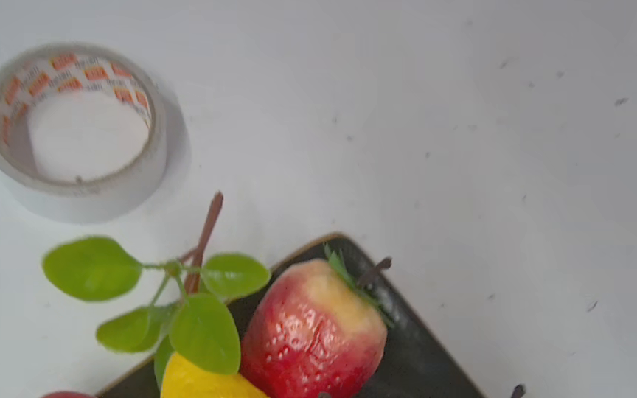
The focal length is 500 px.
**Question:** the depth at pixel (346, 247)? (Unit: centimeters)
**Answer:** The camera sees pixel (346, 247) at a depth of 28.0 cm.

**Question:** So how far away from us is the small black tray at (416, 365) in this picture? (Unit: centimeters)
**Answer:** The range from the camera to the small black tray at (416, 365) is 24.6 cm.

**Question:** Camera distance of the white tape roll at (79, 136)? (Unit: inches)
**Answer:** From the lens, the white tape roll at (79, 136) is about 10.8 in away.

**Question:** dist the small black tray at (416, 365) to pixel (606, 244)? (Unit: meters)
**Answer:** The distance separating the small black tray at (416, 365) and pixel (606, 244) is roughly 0.171 m.

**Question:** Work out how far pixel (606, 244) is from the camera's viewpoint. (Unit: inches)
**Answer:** The distance from the camera to pixel (606, 244) is 13.6 in.

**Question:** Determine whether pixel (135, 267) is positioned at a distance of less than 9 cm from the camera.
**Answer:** Nope.

